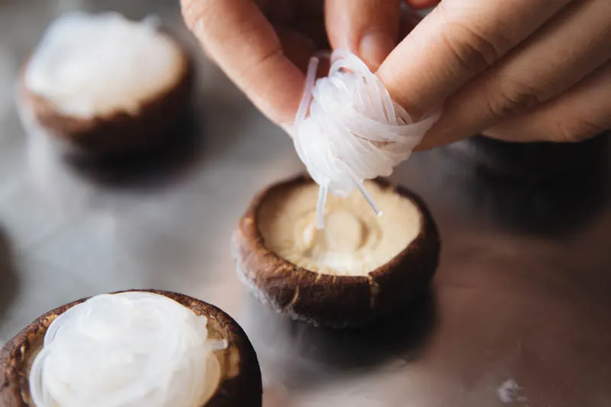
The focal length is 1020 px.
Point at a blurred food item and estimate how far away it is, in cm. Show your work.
Pixel: (106, 82)
Edge pixels: (22, 75), (190, 90)
Size in pixels = √((190 − 22)² + (90 − 75)²) = 169 px
Actual size ≈ 5.0 cm
Depth = focal length × actual size / size in pixels = 1020 × 5.0 / 169 = 30.2 cm
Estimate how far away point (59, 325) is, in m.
0.217
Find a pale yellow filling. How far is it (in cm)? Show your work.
Pixel: (340, 230)
Edge pixels: (259, 227), (418, 230)
Size in pixels = √((418 − 259)² + (230 − 227)²) = 159 px
Actual size ≈ 4.0 cm
Depth = focal length × actual size / size in pixels = 1020 × 4.0 / 159 = 25.7 cm
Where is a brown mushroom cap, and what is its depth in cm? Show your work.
Pixel: (334, 289)
Edge pixels: (237, 267), (432, 275)
Size in pixels = √((432 − 237)² + (275 − 267)²) = 195 px
Actual size ≈ 4.7 cm
Depth = focal length × actual size / size in pixels = 1020 × 4.7 / 195 = 24.6 cm
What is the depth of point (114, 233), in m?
0.281
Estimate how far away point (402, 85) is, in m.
0.221
